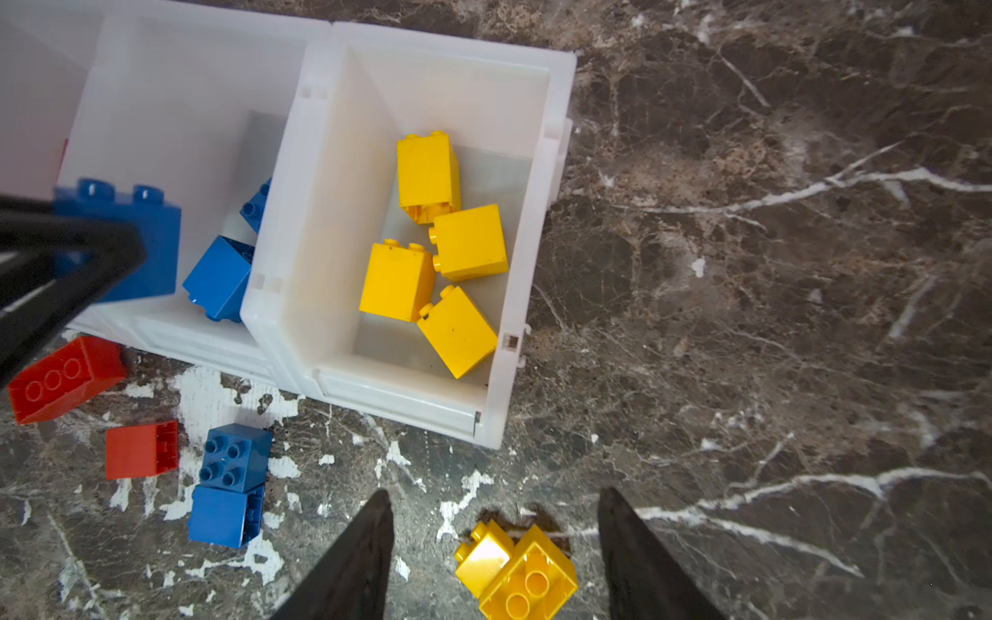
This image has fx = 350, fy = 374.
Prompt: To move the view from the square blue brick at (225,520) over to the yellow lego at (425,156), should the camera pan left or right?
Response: right

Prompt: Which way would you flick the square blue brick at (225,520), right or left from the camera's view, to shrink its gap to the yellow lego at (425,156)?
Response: right

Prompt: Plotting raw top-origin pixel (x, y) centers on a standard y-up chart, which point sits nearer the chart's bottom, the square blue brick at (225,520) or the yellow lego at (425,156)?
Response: the yellow lego

